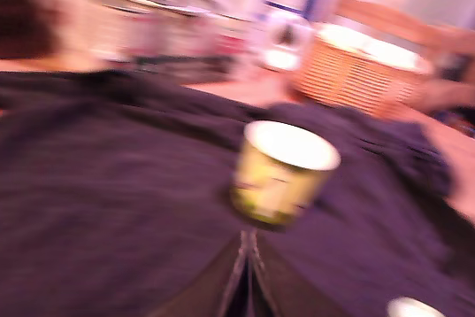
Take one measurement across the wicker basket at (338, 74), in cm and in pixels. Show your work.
Actual size ≈ 20.5 cm
Edges: (307, 55), (414, 95)
Size in the image = √((414 - 307)² + (95 - 55)²) = 114 px
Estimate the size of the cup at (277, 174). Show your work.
Actual size ≈ 10.9 cm
Edges: (255, 219), (300, 129)
Size in the image = √((300 - 255)² + (219 - 129)²) = 101 px
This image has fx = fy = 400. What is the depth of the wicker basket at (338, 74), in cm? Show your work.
Depth = focal length · actual size / size in the image = 400 · 20.5 / 114 = 71.9 cm
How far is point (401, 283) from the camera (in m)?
0.38
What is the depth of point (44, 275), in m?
0.29
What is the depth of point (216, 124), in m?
0.52
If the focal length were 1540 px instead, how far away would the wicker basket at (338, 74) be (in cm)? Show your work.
Depth = focal length · actual size / size in the image = 1540 · 20.5 / 114 = 276.9 cm
